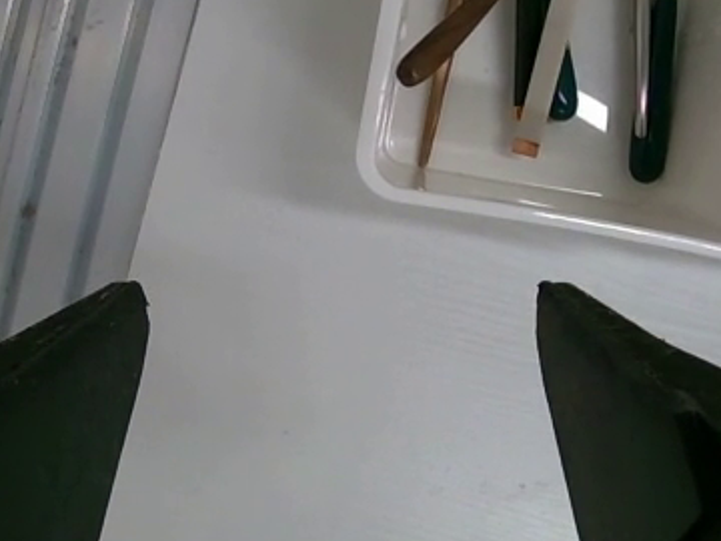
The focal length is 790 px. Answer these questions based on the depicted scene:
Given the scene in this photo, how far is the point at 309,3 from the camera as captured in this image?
0.343 meters

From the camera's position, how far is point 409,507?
1.207 ft

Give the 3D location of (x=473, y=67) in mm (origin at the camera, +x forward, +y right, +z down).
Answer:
(340, 50, -90)

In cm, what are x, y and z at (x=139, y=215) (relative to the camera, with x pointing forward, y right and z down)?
(36.4, -10.3, -2.6)

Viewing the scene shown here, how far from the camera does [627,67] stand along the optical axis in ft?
1.107

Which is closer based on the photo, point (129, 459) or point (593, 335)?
point (593, 335)

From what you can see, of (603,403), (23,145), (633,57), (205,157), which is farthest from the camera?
(23,145)

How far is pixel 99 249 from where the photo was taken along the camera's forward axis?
0.372 m

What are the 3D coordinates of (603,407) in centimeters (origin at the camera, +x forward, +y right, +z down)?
(10.8, 3.3, 1.9)

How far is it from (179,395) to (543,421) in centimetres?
16.7

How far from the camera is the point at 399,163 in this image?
346mm

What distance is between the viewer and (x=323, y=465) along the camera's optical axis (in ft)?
1.202

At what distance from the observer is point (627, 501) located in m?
0.100

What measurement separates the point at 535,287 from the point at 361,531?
138 millimetres

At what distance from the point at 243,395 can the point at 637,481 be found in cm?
28.3

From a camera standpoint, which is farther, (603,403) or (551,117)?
(551,117)

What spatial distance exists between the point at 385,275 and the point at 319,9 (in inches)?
4.84

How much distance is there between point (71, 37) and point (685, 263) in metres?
0.307

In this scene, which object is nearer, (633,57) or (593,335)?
(593,335)

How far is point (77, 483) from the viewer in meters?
0.119

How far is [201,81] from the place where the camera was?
34.8 centimetres

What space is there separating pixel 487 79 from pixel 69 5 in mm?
201

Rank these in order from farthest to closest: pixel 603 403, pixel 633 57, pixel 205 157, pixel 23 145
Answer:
pixel 23 145
pixel 205 157
pixel 633 57
pixel 603 403
